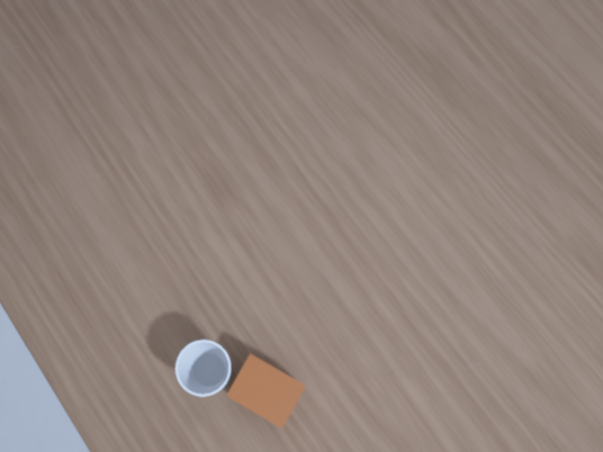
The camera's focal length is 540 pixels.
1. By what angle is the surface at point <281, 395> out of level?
about 0°
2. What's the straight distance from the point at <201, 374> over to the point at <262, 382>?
about 66 millimeters
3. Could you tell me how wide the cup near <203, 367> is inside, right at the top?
about 42 millimeters
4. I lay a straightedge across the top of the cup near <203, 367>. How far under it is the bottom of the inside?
about 48 millimeters
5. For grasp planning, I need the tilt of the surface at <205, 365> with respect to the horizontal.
about 0°
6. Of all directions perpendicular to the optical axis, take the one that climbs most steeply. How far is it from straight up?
about 73°
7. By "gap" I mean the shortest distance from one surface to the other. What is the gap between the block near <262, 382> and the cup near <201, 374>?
about 5 millimeters
